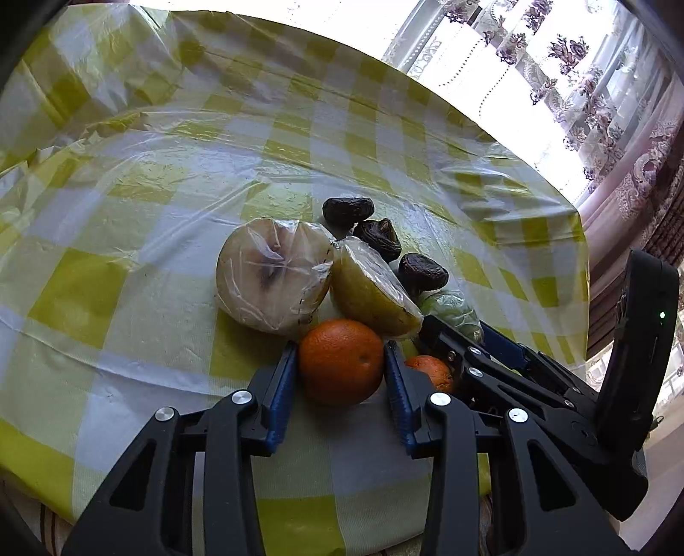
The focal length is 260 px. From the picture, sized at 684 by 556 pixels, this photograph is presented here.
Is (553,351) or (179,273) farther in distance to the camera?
(553,351)

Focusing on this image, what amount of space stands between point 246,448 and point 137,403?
0.062m

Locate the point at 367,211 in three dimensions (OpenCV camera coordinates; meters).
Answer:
(0.019, -0.059, 0.205)

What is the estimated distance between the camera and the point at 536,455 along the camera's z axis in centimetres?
4.7

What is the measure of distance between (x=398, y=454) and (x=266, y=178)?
0.237 meters

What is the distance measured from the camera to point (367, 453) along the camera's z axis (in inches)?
4.49

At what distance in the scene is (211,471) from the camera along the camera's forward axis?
45 millimetres

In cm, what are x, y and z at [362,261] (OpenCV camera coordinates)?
(1.0, -1.2, 13.6)

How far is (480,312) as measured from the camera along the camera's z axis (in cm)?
24.1

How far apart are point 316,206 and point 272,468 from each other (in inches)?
7.83

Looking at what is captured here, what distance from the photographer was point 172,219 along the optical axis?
0.482 ft

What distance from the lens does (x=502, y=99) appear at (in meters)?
0.488

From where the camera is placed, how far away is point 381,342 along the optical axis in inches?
4.67

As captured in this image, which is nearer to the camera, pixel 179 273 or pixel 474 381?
pixel 474 381

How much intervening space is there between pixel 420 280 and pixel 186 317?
155 mm

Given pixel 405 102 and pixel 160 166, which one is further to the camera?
pixel 405 102

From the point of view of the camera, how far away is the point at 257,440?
63 mm

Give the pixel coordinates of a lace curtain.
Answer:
(568, 64)
